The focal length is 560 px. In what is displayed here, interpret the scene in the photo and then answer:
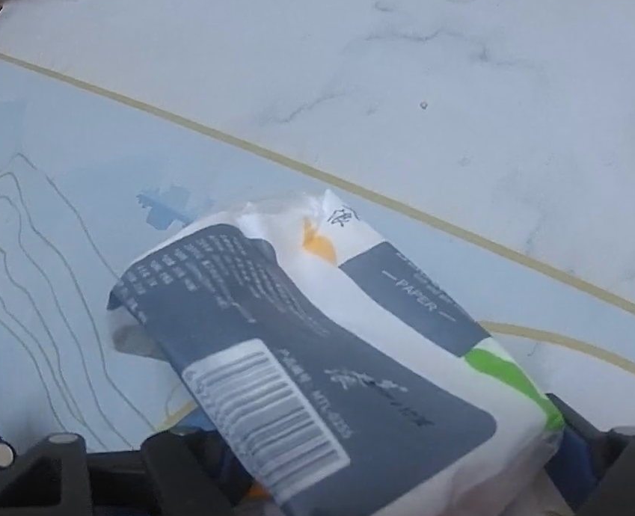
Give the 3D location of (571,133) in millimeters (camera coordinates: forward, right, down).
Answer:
(204, 100, -51)

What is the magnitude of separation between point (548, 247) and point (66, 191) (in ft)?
0.664

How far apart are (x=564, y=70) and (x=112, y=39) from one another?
0.785ft

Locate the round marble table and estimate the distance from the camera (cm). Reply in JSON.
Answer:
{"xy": [497, 25], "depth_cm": 24.1}

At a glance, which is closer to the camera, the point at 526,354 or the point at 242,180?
the point at 526,354

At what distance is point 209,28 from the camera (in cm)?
27.2

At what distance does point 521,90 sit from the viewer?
21.8 cm

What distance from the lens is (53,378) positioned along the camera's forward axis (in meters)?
0.189

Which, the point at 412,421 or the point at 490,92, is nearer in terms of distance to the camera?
the point at 412,421

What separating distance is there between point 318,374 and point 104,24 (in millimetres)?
282

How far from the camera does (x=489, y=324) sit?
0.565ft

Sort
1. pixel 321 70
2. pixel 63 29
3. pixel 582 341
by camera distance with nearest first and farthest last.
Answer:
pixel 582 341, pixel 321 70, pixel 63 29

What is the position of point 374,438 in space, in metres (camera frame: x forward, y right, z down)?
(0.095, 0.010, 0.032)

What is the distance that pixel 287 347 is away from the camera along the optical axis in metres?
0.110

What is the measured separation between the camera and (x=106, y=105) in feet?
0.840

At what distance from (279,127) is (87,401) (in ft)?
0.430

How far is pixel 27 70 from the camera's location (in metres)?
0.290

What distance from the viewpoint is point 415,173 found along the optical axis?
0.205 meters
